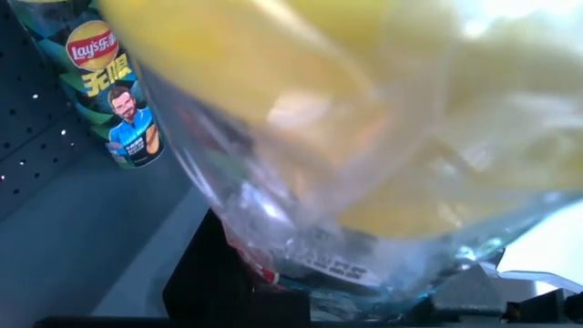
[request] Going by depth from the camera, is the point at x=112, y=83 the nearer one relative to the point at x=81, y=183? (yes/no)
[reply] yes
